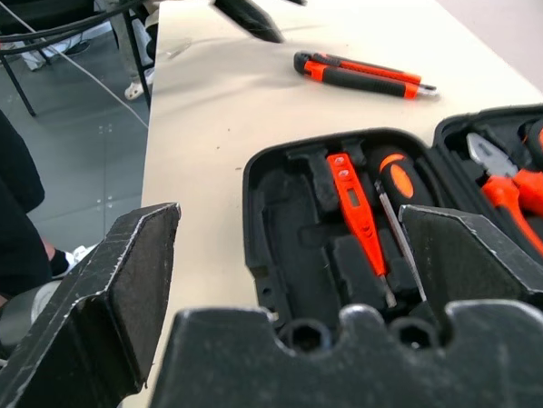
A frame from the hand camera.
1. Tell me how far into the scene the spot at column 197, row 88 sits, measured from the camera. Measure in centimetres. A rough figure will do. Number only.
39
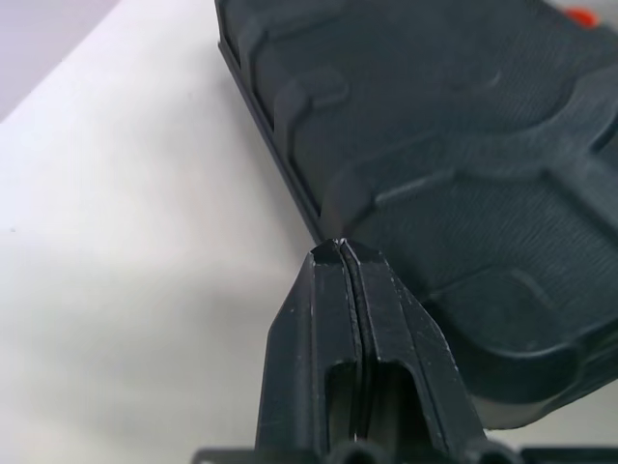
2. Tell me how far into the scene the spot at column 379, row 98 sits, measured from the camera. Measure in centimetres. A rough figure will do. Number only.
13
